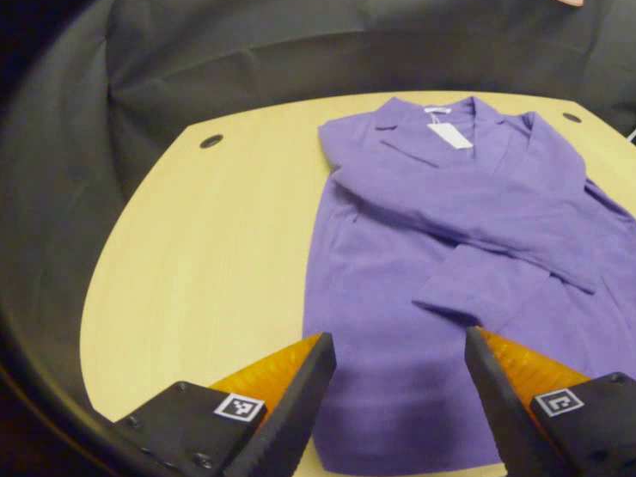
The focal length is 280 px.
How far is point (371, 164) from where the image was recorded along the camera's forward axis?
0.36 metres

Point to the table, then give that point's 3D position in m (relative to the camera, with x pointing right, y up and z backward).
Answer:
(192, 248), at (-0.173, -0.019, -0.342)

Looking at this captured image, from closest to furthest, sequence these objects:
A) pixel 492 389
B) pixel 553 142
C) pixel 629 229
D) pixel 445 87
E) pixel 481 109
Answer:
pixel 492 389
pixel 629 229
pixel 553 142
pixel 481 109
pixel 445 87

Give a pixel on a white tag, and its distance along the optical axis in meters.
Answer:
(447,135), 0.405 meters

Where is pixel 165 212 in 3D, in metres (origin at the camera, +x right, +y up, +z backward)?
(-0.269, 0.041, -0.417)

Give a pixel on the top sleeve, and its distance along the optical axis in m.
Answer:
[467,222], 0.239 m

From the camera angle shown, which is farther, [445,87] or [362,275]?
[445,87]

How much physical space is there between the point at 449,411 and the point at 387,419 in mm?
50

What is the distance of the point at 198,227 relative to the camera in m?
0.37

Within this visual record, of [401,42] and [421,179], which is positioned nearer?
[421,179]

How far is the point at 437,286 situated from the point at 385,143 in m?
0.31

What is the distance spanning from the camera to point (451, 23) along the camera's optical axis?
15.93 inches

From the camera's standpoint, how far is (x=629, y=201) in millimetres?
217

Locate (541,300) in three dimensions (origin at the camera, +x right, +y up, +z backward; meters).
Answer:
(0.203, -0.074, -0.187)

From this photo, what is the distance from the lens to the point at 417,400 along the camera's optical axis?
17.1 centimetres

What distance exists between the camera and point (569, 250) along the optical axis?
0.634ft

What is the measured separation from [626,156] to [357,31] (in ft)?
2.43

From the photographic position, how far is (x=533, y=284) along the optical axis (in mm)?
195

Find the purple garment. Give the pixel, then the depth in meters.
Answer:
[398,282], 0.248 meters

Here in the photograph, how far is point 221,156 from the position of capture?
50.0 centimetres

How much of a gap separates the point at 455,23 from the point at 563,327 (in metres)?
0.75
